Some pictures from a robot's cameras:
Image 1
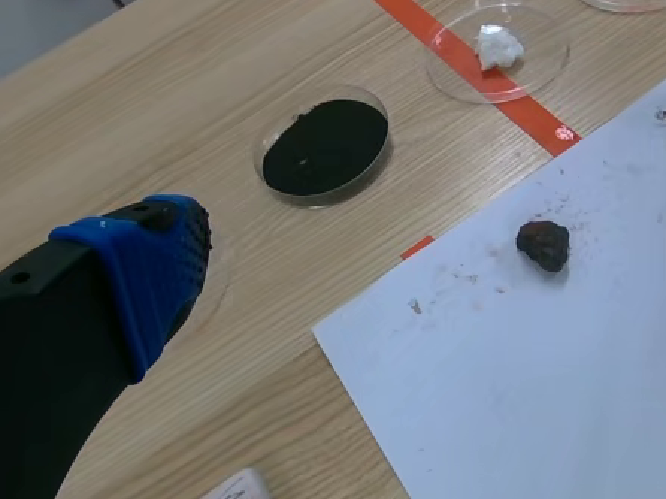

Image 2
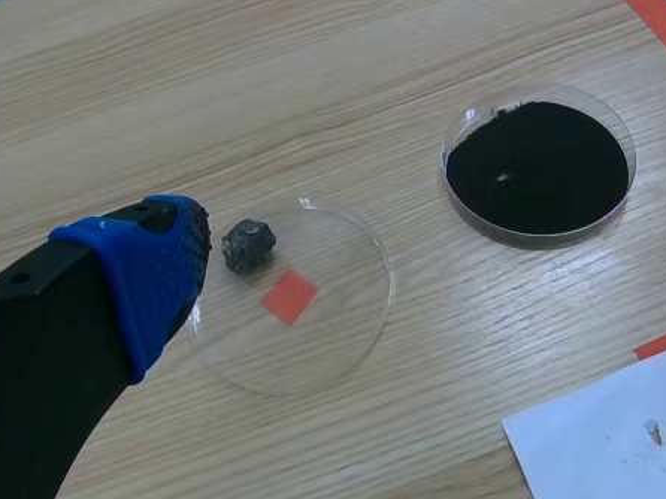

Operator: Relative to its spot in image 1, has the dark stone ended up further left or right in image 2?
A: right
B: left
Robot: B: left
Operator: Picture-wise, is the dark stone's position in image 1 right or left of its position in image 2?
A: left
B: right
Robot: B: right
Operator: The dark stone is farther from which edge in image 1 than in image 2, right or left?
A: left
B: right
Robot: A: left
